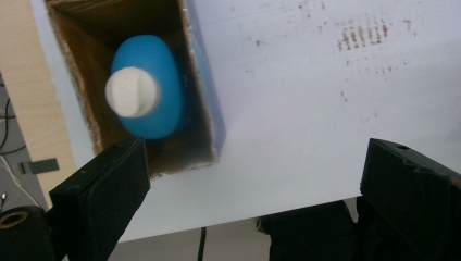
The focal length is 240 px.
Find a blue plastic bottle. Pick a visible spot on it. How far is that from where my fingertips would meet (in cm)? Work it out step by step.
Where the fingertips would meet: pixel (250, 146), depth ≈ 11.4 cm
Blue plastic bottle: pixel (145, 89), depth ≈ 15.0 cm
Ahead = object depth − fingertip depth = 15.0 − 11.4 = 3.6 cm
Right of the fingertips ≈ -6.4 cm
Down from the fingertips ≈ -3.4 cm
Total distance = √(ahead² + right² + down²) = √(3.6² + (-6.4)² + (-3.4)²) = 8.1 cm
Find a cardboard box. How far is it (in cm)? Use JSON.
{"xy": [95, 24], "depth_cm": 22.3}
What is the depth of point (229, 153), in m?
0.36
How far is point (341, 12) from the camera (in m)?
0.33
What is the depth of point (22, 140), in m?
1.03
